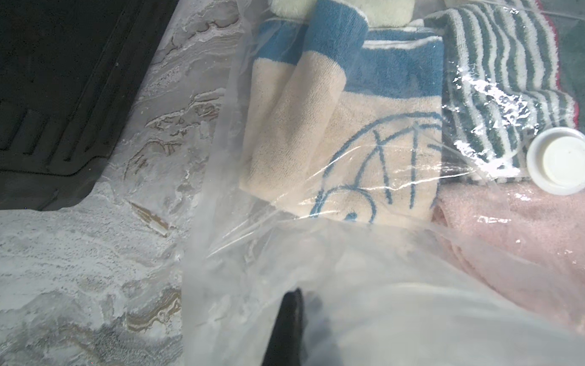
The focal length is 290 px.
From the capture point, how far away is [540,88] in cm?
20.8

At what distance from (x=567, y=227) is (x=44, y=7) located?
1.256 feet

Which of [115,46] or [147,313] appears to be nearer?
[115,46]

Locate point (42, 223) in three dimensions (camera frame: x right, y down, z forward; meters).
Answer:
(-0.249, 0.036, 0.302)

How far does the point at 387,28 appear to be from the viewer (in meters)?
0.22

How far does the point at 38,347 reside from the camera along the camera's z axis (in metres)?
0.29

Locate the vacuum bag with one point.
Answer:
(409,339)

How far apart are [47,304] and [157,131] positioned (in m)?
0.18

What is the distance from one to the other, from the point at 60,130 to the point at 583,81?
41.1cm

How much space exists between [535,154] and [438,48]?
4.06 inches

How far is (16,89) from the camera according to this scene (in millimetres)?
177

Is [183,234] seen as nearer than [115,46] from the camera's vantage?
No

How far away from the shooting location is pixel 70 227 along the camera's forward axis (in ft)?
0.99

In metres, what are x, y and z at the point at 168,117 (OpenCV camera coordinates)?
(-0.131, -0.067, 0.302)

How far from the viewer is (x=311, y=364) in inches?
2.85

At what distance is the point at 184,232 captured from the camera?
0.29m

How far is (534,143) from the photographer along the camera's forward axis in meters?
0.20

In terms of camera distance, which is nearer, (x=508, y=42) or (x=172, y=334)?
(x=508, y=42)
